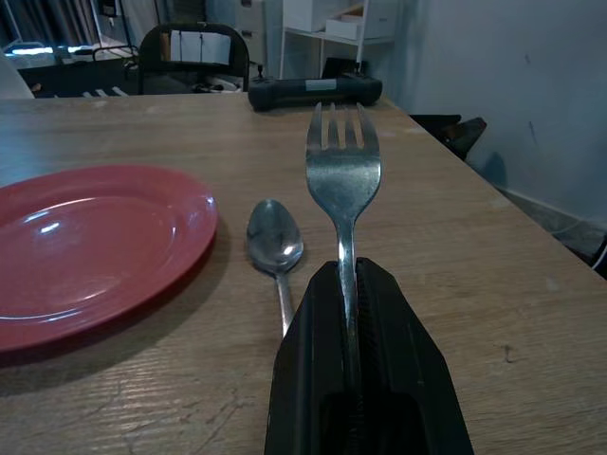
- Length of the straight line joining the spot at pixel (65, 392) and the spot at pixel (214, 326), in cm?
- 7.4 centimetres
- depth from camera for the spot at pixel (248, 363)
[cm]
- 19.5 centimetres
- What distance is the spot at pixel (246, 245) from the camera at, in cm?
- 27.8 centimetres
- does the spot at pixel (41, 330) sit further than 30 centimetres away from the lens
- No
